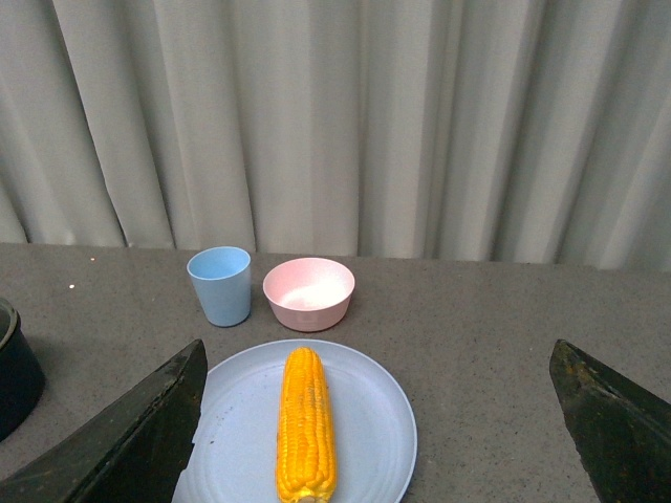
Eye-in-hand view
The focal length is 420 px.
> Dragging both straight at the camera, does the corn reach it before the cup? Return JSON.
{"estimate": "yes"}
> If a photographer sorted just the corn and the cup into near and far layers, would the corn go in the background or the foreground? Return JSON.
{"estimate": "the foreground"}
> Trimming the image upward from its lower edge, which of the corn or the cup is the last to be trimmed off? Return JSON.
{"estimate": "the cup"}
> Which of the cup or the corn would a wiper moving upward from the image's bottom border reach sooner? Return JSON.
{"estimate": "the corn"}
